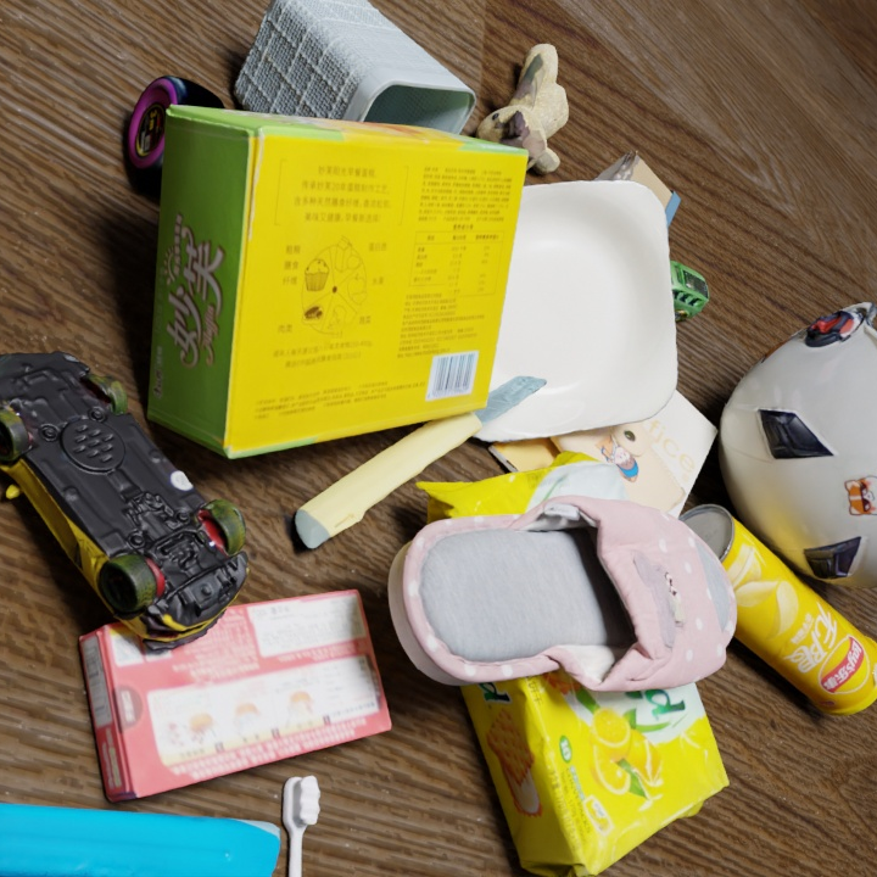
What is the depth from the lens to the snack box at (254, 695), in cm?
53.4
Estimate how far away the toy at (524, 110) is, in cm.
89.0
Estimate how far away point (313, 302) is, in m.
0.56
